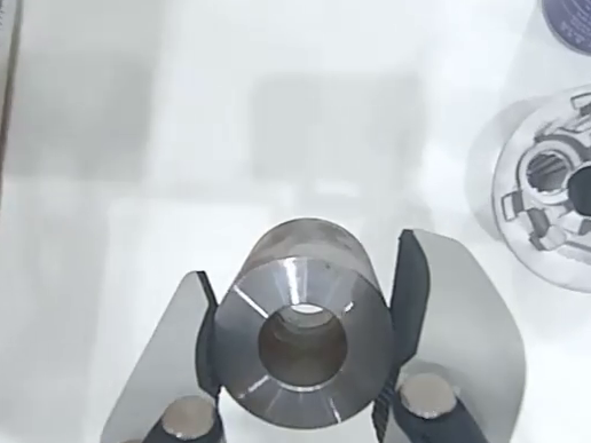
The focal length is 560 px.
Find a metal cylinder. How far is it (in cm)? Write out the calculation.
Location: (302, 371)
Edges: (214, 323), (389, 323)
Size in the image = 389 - 214 = 175 px
Physical size ≈ 3.2 cm
Depth = focal length × physical size / size in the image = 560 × 3.2 / 175 = 10.2 cm
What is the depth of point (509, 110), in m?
0.209
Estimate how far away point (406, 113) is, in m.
0.217
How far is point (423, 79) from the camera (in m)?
0.214
